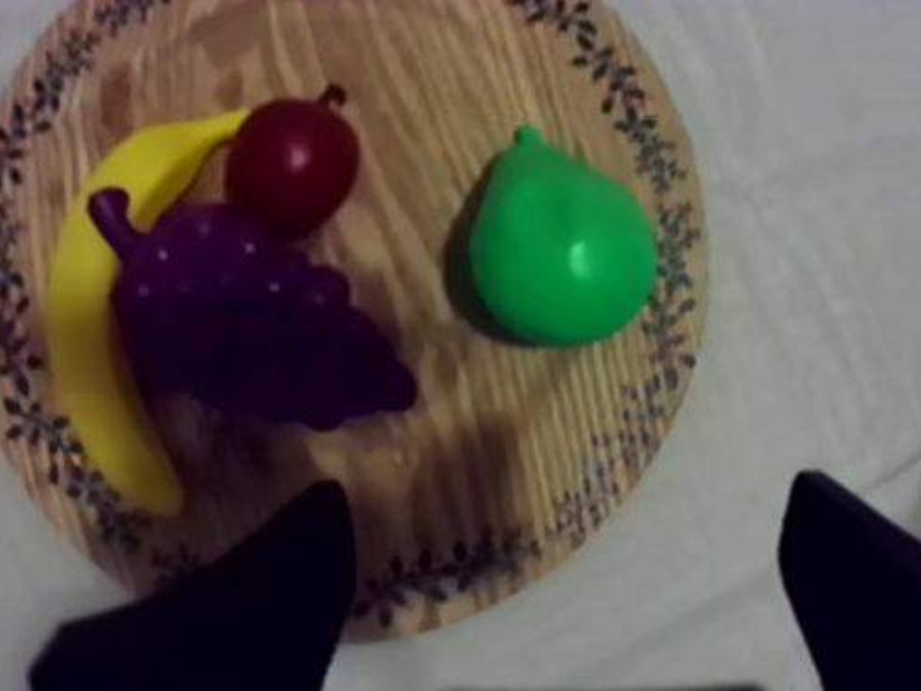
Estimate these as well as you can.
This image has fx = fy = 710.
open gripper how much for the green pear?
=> 7.0 centimetres.
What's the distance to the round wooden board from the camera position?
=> 29.2 centimetres.
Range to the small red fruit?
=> 22.7 centimetres.
